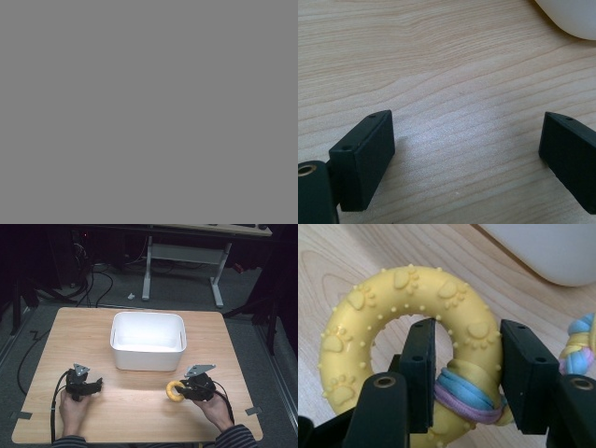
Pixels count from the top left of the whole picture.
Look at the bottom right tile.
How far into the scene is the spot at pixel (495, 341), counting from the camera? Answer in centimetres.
9.4 centimetres.
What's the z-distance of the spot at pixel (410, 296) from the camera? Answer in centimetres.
9.7 centimetres.
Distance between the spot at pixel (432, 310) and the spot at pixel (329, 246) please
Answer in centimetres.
14.6 centimetres.
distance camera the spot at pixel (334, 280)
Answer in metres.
0.190 metres.
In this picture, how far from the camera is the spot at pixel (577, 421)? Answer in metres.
0.059 metres.
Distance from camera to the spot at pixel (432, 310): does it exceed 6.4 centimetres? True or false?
True.
